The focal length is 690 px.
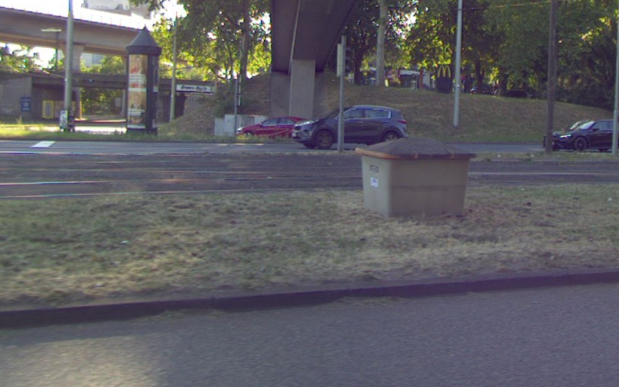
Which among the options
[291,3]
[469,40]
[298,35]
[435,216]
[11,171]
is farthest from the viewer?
[469,40]

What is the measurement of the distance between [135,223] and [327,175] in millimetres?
5350

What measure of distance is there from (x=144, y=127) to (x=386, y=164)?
24.1 metres

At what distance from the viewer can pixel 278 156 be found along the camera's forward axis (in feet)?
49.9

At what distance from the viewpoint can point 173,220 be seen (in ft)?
23.7

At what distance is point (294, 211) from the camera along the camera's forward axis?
808 cm

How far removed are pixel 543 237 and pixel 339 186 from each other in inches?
159

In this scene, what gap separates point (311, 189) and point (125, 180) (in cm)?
289

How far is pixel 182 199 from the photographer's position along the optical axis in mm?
8497

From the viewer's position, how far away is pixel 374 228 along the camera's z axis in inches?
276

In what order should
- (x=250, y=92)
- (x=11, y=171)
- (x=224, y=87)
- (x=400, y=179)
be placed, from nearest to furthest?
1. (x=400, y=179)
2. (x=11, y=171)
3. (x=250, y=92)
4. (x=224, y=87)

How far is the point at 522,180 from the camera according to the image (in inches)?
455

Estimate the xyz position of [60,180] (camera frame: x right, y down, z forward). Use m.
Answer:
(-3.60, -0.21, 10.24)

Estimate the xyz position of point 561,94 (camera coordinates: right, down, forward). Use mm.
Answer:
(19485, -7317, 52654)

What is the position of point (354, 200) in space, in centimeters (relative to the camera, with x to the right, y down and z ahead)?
(59, 8, 903)

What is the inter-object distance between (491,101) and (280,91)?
47.0ft

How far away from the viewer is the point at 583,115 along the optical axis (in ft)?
152

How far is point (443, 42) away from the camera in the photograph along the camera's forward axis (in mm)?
65615

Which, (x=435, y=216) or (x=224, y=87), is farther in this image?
(x=224, y=87)

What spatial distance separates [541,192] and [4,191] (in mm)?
7362

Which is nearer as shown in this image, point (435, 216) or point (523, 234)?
point (523, 234)

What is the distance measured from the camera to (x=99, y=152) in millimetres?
14940

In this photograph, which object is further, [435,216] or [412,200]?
[412,200]
